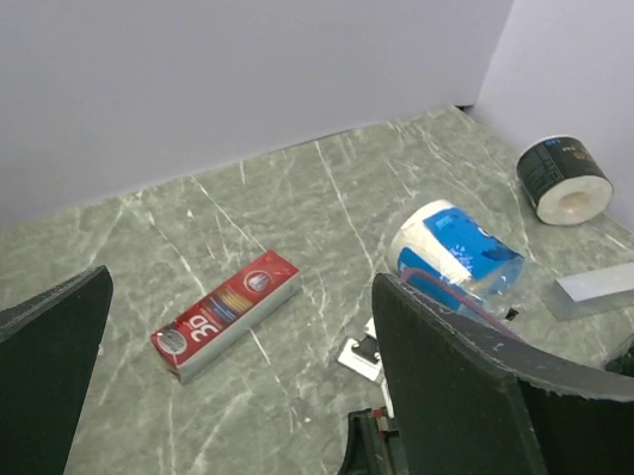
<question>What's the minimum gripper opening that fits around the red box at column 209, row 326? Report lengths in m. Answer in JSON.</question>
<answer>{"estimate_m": 0.064}</answer>
